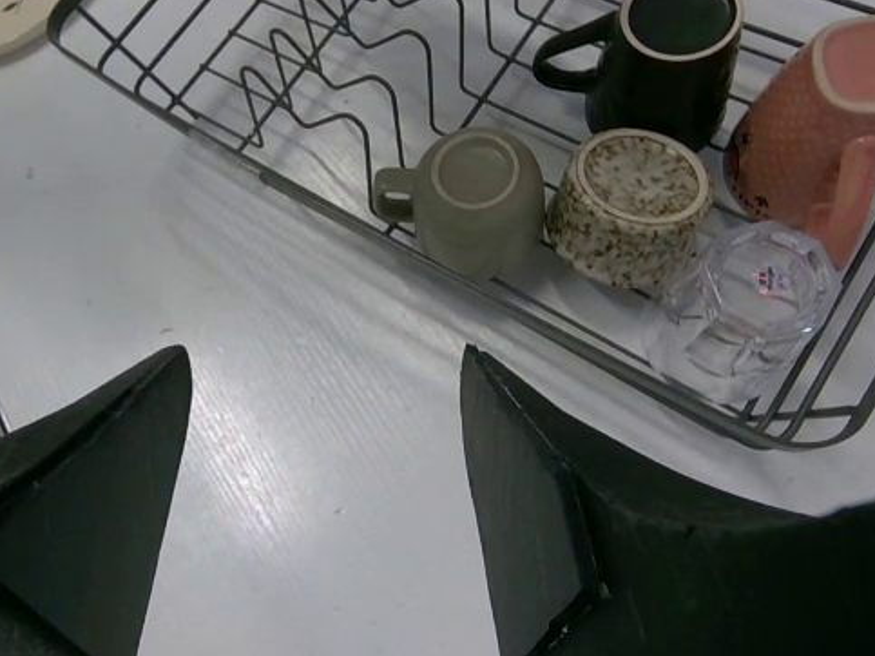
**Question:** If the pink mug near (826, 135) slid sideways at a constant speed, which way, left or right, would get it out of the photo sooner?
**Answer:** right

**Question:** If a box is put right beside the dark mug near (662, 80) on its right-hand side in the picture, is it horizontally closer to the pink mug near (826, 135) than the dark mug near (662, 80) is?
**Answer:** yes

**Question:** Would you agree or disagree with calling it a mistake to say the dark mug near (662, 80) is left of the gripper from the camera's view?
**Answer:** agree

